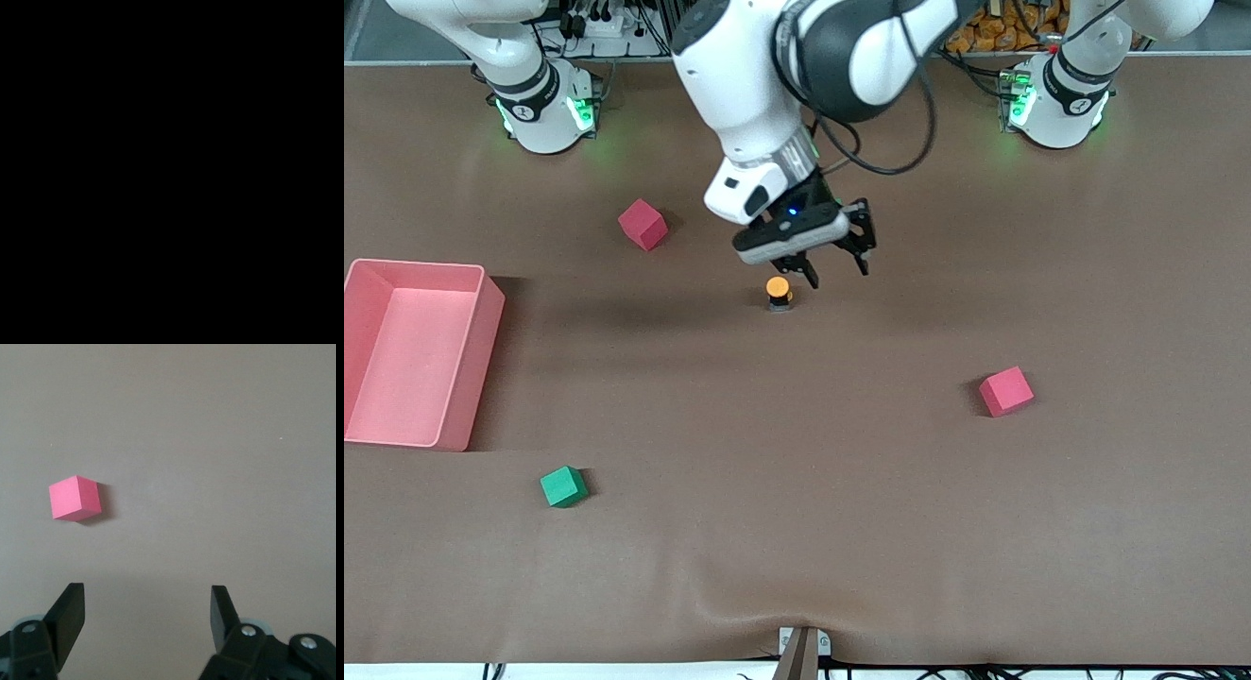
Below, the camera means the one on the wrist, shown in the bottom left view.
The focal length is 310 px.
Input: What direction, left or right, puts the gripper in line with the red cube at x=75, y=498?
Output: left
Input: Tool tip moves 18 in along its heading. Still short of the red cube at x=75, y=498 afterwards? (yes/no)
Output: no
